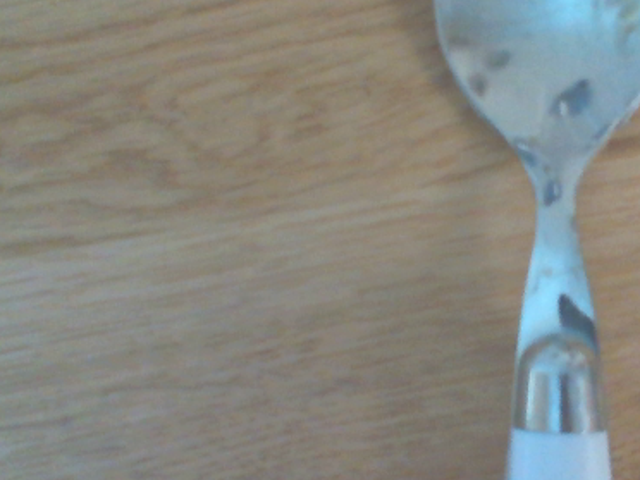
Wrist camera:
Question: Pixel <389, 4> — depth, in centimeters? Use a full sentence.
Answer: The z-distance from the camera to pixel <389, 4> is 15.6 cm.

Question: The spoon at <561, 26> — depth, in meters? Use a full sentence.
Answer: Relative to the camera, the spoon at <561, 26> sits at a depth of 0.146 m.

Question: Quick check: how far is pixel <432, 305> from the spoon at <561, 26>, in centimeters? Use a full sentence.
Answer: Measured in 3D, the distance from pixel <432, 305> to the spoon at <561, 26> is 4.3 cm.

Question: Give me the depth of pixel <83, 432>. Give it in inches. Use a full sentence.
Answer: Pixel <83, 432> sits 6.0 in from the camera.

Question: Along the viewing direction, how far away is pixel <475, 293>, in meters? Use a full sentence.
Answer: The estimated depth of pixel <475, 293> from the camera is 0.151 m.

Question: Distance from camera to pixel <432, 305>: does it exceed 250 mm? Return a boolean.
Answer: false

